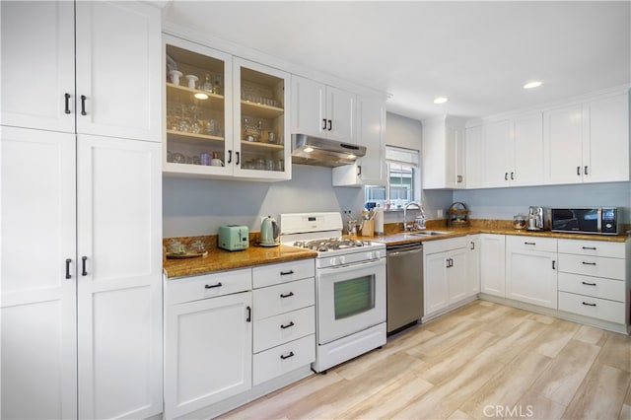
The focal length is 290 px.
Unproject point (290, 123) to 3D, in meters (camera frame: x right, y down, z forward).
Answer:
(-0.21, -0.73, 2.45)

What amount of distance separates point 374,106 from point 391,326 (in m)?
2.21

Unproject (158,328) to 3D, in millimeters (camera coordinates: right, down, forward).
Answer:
(-902, 682, 1657)

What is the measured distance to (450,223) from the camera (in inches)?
177

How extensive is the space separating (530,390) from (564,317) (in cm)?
176

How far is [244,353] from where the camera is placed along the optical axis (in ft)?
6.07

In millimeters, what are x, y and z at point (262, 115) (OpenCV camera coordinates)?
(-451, -805, 2471)

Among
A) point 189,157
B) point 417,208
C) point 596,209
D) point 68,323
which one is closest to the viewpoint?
point 68,323

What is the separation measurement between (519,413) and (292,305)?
1.56 metres

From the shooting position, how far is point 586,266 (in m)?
3.02

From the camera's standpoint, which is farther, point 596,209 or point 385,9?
point 596,209

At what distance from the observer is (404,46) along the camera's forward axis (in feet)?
7.16

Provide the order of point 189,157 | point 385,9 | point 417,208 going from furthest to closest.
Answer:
point 417,208 > point 189,157 > point 385,9

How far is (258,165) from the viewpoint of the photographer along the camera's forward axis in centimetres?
236

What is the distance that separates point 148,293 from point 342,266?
1.34 m

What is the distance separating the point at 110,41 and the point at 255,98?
101cm

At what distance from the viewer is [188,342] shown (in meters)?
1.68

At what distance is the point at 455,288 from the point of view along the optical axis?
3.42m

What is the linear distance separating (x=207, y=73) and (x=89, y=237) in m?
1.38

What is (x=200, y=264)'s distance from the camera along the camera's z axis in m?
1.76

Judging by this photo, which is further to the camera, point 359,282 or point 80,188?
point 359,282

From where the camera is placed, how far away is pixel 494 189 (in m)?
4.23

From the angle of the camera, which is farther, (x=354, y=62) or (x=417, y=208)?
(x=417, y=208)
